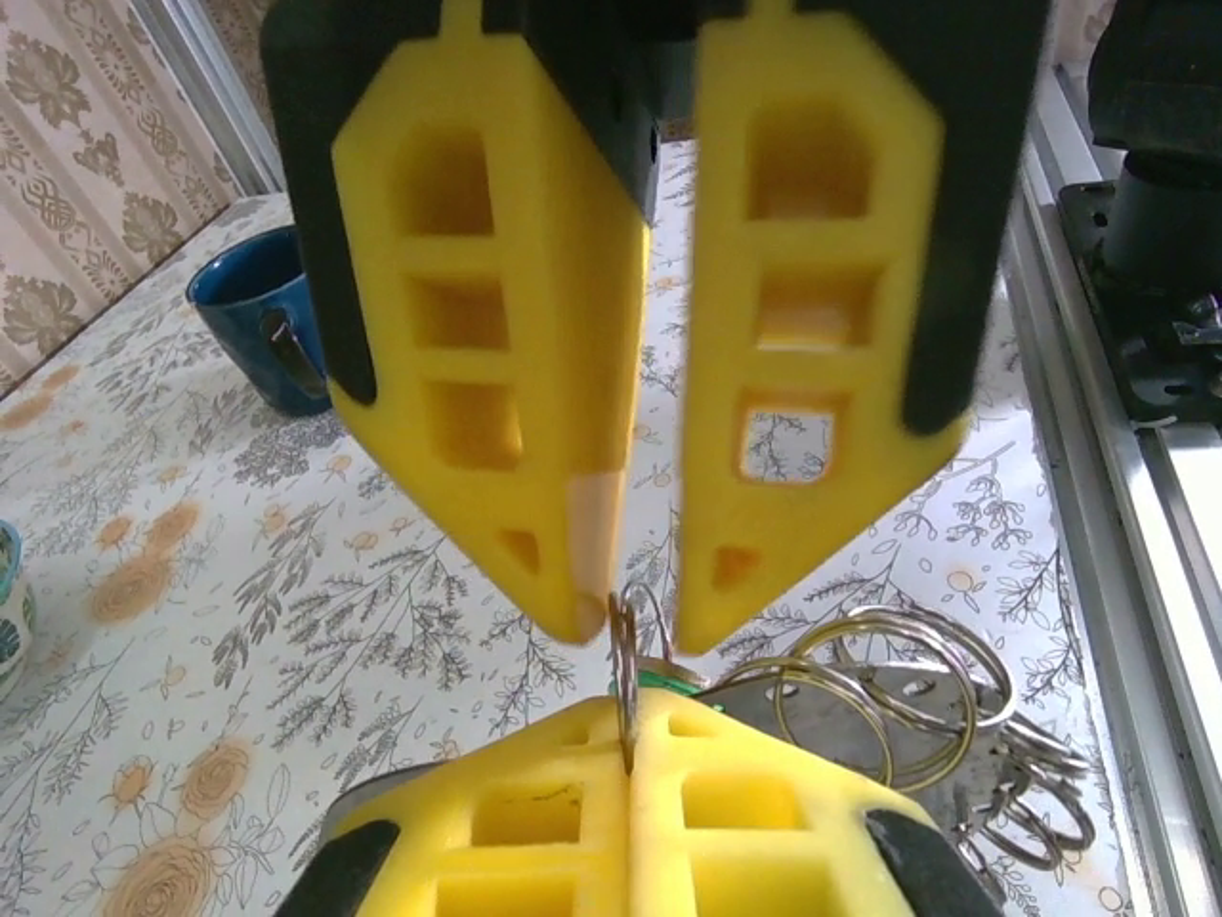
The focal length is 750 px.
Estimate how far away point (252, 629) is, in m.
0.342
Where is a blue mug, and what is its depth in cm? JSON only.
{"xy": [277, 329], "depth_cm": 39.2}
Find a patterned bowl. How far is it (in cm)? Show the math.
Position in the image: (20, 610)
Edges: (18, 533), (18, 679)
Apparent size = 679 - 533 = 146 px
True size ≈ 6.8 cm
Distance = focal length · true size / apparent size = 750 · 6.8 / 146 = 34.9 cm
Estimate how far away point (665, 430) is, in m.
0.377
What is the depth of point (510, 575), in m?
0.082
